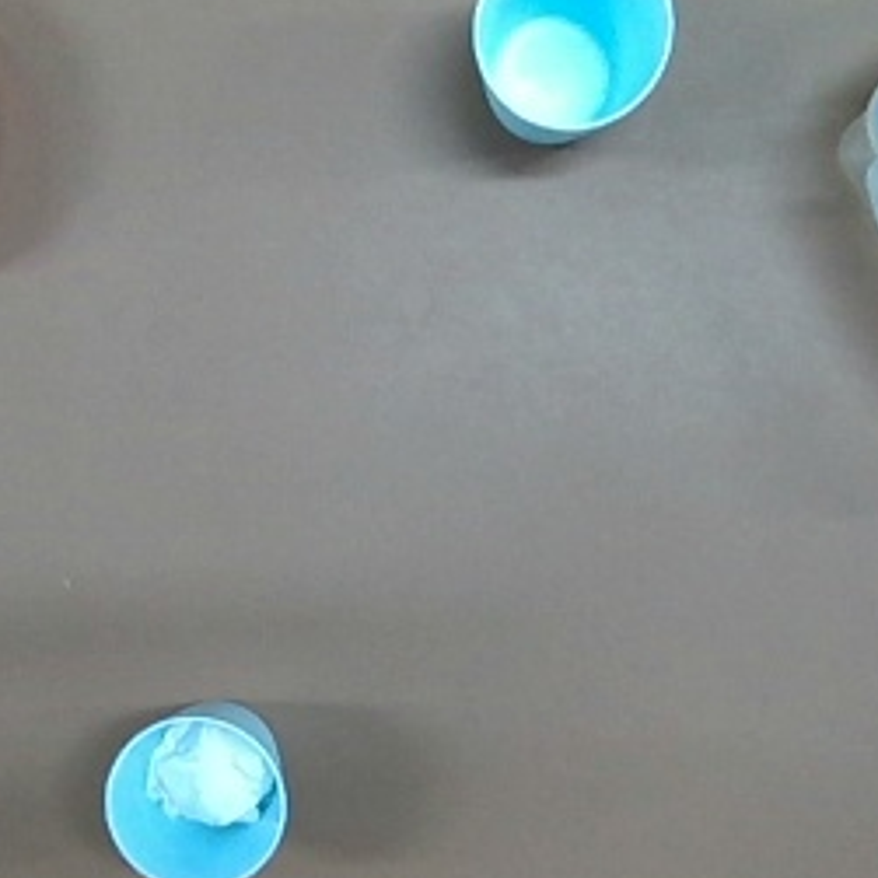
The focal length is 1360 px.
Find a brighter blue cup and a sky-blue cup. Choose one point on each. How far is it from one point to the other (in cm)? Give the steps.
Brighter blue cup: at (187, 855), depth ≈ 60.6 cm
Sky-blue cup: at (575, 8), depth ≈ 57.4 cm
Difference across the image ≈ 40.3 cm
Depth difference = 60.6 - 57.4 = 3.2 cm
Distance = √(difference across the image² + depth difference²) = √(40.3² + 3.2²) = 40.4 cm
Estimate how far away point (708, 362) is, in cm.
61.0
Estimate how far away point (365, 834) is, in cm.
65.1
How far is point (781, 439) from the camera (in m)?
0.613
